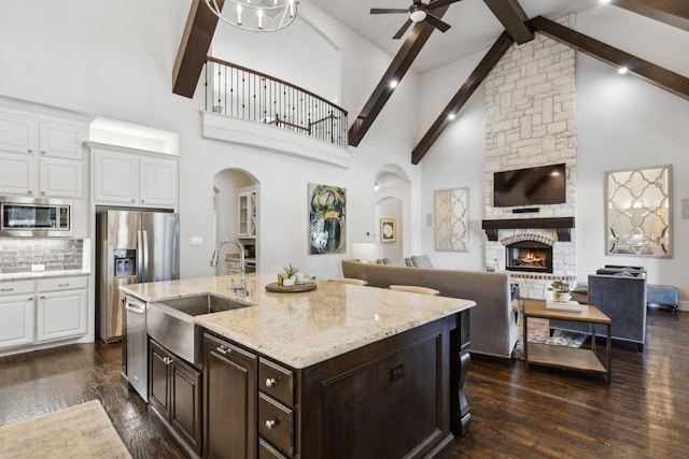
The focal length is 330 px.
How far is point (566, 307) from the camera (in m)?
3.43
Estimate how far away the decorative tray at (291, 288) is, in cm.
251.4
